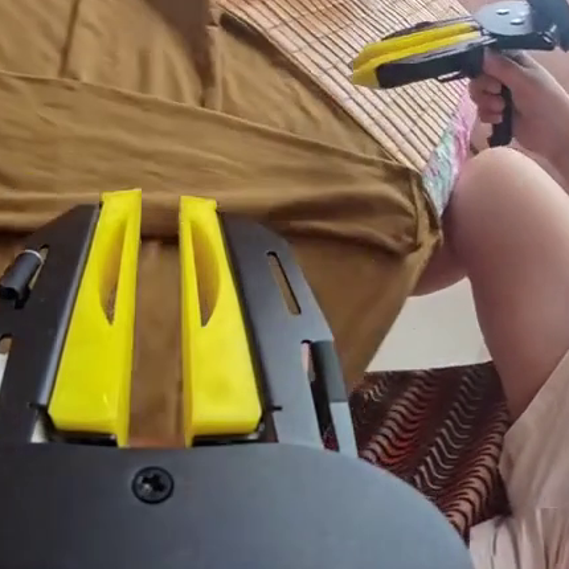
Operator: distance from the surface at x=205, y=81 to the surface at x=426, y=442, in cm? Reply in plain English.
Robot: The surface at x=205, y=81 and the surface at x=426, y=442 are 47.6 centimeters apart.
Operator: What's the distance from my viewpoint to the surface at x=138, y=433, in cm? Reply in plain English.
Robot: Along the camera's viewing axis, the surface at x=138, y=433 is 20.1 centimeters out.
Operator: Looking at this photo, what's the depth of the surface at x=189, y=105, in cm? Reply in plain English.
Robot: The range from the camera to the surface at x=189, y=105 is 26.4 centimeters.
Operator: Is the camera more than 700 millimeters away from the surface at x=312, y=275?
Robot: No
